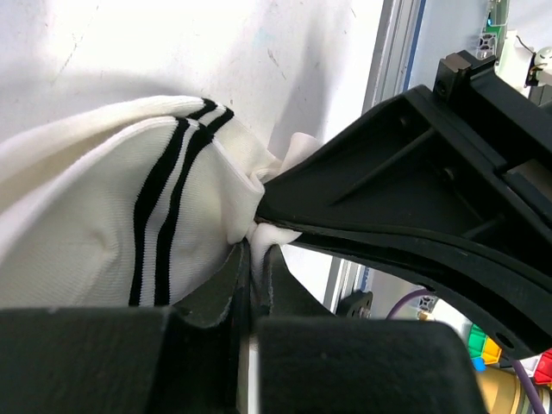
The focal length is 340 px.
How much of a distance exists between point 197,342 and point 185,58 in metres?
0.10

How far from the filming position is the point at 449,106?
0.12m

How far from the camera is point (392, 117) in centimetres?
13.7

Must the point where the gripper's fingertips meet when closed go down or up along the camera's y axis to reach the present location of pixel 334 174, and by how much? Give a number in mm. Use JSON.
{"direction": "up", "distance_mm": 32}

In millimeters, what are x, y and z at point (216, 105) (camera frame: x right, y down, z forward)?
(-22, -38, 124)

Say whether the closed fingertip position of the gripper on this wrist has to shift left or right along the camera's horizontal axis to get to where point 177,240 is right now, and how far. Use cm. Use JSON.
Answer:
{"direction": "left", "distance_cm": 3.1}

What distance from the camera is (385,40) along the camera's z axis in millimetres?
253

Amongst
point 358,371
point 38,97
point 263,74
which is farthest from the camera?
point 263,74

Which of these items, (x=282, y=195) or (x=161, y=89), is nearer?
(x=161, y=89)

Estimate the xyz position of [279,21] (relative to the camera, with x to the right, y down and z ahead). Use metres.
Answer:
(0.002, -0.082, 0.147)

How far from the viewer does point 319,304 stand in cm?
8.2

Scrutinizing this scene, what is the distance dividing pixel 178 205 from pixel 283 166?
53 millimetres

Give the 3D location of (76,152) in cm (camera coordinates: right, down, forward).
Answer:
(-5.3, -1.5, 9.0)

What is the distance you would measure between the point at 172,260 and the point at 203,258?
0.055 ft

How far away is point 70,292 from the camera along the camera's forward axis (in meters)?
0.10

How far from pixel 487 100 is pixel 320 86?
0.308ft

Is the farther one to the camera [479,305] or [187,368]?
[479,305]

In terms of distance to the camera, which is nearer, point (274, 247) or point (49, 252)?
point (49, 252)

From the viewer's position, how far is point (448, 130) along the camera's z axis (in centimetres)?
11.7

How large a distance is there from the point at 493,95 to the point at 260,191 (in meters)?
0.09

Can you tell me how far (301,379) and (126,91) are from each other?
9.5 centimetres

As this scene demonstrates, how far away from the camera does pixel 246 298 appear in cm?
10.4

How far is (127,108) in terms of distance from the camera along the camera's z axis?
0.314 ft

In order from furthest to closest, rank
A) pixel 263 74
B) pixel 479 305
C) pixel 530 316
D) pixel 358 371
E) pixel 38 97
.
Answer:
1. pixel 263 74
2. pixel 479 305
3. pixel 530 316
4. pixel 38 97
5. pixel 358 371

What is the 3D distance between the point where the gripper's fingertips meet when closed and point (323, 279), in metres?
0.12

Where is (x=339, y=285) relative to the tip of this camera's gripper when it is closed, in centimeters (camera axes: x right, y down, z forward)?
(5.9, 4.5, 12.8)

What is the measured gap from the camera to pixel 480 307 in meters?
0.12
